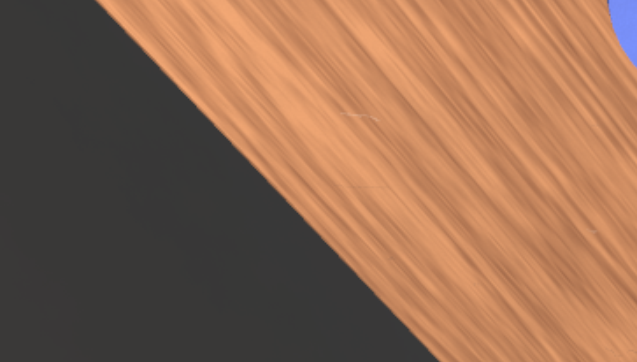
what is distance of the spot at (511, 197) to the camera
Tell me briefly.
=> 42.6 cm from the camera.
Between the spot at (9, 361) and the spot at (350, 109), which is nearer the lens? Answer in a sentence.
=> The spot at (350, 109) is nearer the lens.
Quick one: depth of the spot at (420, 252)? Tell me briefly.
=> 44.4 cm.
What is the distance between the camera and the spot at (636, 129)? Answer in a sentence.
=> It's 40.5 cm away.
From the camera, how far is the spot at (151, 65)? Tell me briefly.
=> Roughly 111.7 cm from the viewpoint.
